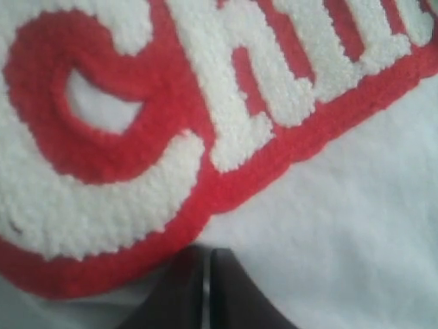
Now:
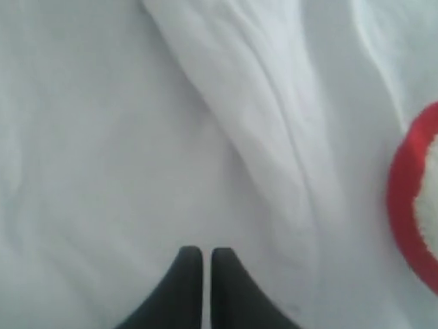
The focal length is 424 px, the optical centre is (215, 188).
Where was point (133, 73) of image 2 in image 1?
out of view
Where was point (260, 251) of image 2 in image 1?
out of view
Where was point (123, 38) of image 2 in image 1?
out of view
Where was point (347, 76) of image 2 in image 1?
out of view
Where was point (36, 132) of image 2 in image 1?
out of view
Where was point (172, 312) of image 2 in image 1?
on the gripper
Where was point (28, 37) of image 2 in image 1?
out of view
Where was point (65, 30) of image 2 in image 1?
out of view
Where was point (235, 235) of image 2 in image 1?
out of view
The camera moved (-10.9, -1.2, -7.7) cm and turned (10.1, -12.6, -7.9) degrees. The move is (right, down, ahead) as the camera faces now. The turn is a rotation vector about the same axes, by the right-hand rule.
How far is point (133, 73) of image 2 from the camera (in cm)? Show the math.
Match in image 1: out of view, so can't triangulate
Depth by eye ≈ 17.2 cm
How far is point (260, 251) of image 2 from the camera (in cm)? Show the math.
Match in image 1: out of view, so can't triangulate
Depth by eye ≈ 17.4 cm
